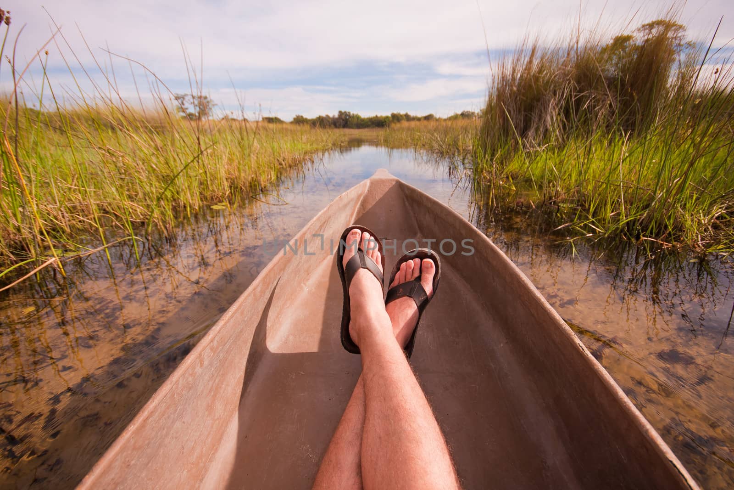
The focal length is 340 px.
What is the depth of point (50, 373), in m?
0.63
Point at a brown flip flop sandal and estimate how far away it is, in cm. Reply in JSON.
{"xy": [349, 275], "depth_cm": 72.7}
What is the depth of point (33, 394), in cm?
60.6
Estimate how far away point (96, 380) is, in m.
0.63
